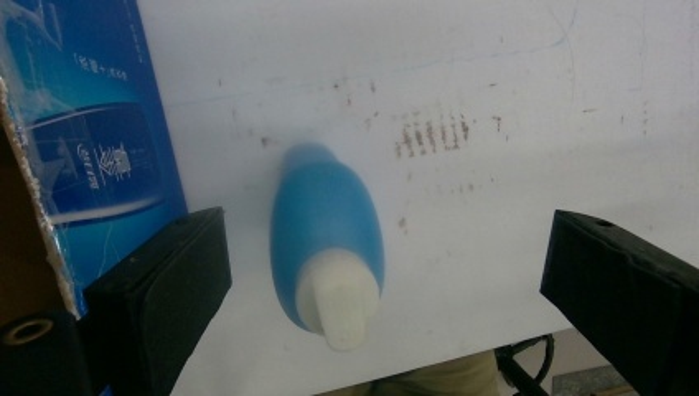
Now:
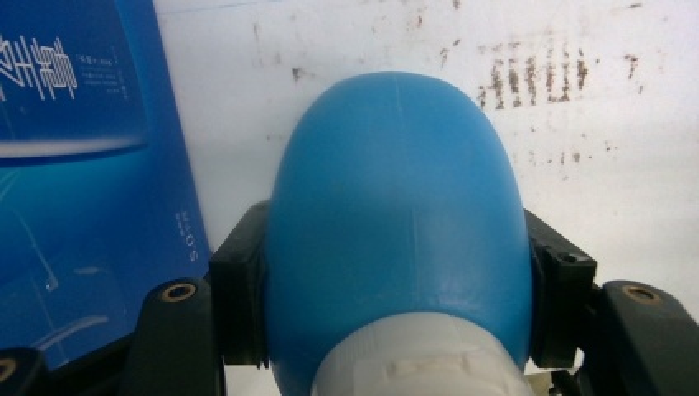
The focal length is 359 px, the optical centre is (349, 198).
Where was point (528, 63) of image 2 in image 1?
[427, 125]
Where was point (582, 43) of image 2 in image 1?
[462, 110]
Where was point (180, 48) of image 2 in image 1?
[180, 128]
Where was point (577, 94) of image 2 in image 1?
[464, 144]
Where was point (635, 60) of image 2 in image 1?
[499, 119]
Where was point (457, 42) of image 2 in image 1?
[376, 114]
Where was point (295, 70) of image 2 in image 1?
[263, 139]
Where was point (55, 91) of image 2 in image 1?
[122, 174]
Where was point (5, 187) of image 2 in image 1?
[108, 232]
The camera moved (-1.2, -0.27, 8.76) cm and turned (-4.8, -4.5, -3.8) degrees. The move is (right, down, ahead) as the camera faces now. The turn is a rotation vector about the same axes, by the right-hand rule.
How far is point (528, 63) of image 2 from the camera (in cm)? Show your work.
In image 1: (427, 125)
Lens distortion: small
With the camera's turn undone = (427, 125) rotated by (4.8, 4.5, 3.8) degrees = (465, 98)
Parallax in x = 465 - 528 = -63 px
Pixels from centre = 465 - 349 = 116 px
Depth = (focal length * move right - pixels from centre * move ahead) / parallax = (359 * (-1.2) - 116 * 8.76) / (-63) = (-430.8 - 1016.16) / (-63) = -1446.96 / (-63) = 23.0 cm
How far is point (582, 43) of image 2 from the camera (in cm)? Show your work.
In image 1: (462, 110)
Lens distortion: small
With the camera's turn undone = (462, 110) rotated by (4.8, 4.5, 3.8) degrees = (504, 83)
Parallax in x = 504 - 582 = -78 px
Pixels from centre = 504 - 349 = 155 px
Depth = (focal length * move right - pixels from centre * move ahead) / parallax = (359 * (-1.2) - 155 * 8.76) / (-78) = (-430.8 - 1357.8) / (-78) = -1788.6 / (-78) = 22.9 cm
